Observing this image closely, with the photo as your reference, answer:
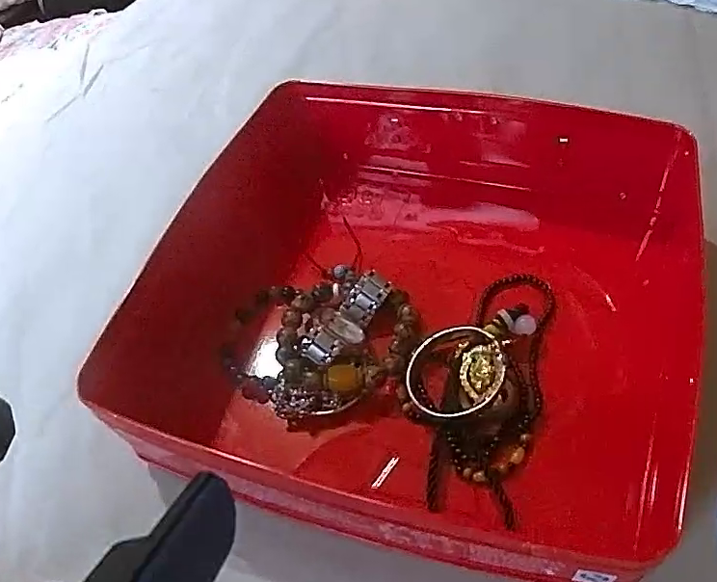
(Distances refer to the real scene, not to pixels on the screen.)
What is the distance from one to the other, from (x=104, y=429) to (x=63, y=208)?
0.215 meters

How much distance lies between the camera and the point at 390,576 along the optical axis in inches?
9.13

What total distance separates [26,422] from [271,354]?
6.52 inches

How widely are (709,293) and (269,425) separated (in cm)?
24.8

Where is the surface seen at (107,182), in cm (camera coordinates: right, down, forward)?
(-20.5, -8.6, 44.2)

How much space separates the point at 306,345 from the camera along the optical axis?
0.277 metres

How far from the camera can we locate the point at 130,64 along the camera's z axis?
1.870 ft

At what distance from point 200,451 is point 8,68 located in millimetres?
1861

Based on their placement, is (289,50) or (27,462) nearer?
(27,462)

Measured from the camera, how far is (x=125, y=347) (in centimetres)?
26.9

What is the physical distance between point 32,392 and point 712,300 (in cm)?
40.8

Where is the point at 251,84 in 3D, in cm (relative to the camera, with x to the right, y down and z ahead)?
(-9.8, -17.7, 48.8)

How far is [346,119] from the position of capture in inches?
14.26

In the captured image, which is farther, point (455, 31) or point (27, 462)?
point (455, 31)

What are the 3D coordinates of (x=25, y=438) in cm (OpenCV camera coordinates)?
(-20.5, 8.3, 30.9)

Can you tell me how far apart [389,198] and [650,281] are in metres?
0.167

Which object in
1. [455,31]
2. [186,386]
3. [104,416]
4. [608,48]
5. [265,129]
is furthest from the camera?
[455,31]

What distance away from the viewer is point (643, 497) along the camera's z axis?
229 millimetres

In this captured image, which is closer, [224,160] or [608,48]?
[224,160]

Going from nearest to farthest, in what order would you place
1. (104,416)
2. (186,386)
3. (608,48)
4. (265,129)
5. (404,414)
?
(104,416)
(404,414)
(186,386)
(265,129)
(608,48)

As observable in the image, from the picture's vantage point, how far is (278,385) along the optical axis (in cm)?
29.0

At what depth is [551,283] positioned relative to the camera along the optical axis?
1.019 ft

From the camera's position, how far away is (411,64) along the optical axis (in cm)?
47.1
